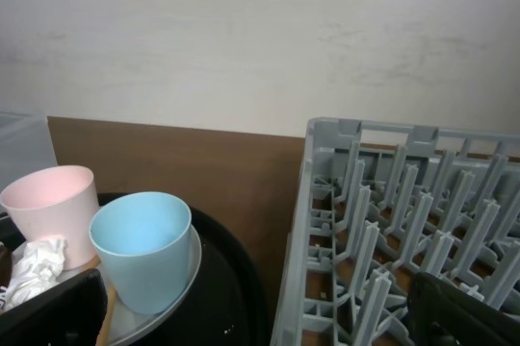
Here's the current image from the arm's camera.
After going 8 centimetres forward, am I still short of the pink cup near (x=53, y=219)? Reply YES or NO.
YES
Is the gripper going to be short of the small blue cup near (x=141, y=226) even after moving 30 centimetres in the direction it points? Reply YES or NO.
NO
Is it a move to the right to line the TCP up with the pink cup near (x=53, y=219)? Reply YES or NO.
NO
How far is the small blue cup near (x=141, y=226) laterally from where the fingertips are in cm?
left by 10.0
